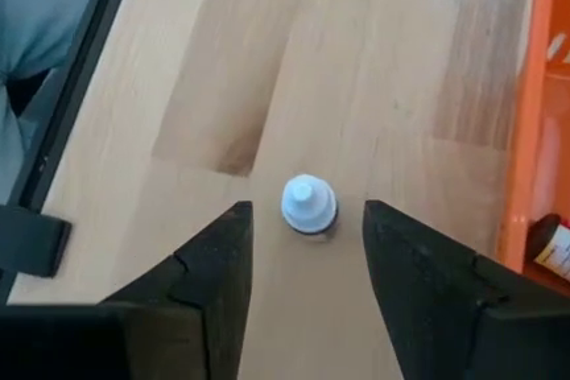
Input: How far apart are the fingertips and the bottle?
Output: 1.7 cm
